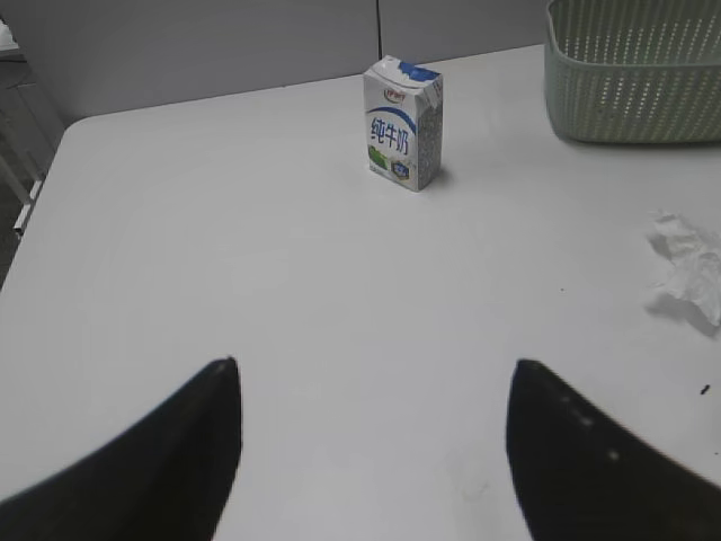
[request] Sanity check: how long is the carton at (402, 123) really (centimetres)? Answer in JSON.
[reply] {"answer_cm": 10.7}
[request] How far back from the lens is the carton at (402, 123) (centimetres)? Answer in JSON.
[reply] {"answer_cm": 46.9}
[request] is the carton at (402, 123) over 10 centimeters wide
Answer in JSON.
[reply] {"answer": false}
